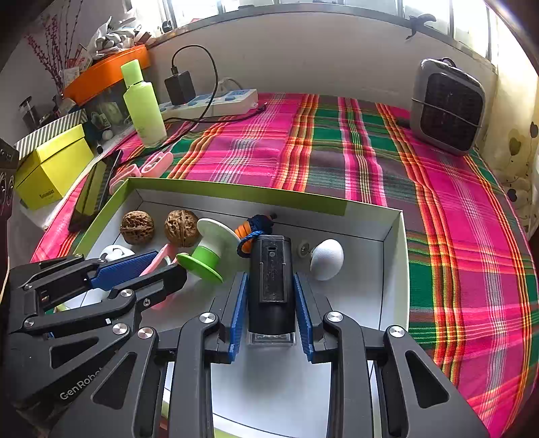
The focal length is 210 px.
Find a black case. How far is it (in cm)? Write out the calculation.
Pixel: (271, 280)
Edge pixels: (248, 285), (293, 285)
Apparent size = 293 − 248 = 45 px
Real size ≈ 2.5 cm
Depth = focal length × real size / apparent size = 210 × 2.5 / 45 = 11.7 cm
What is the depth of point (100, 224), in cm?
14.7
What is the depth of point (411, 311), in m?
0.104
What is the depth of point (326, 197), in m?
0.124
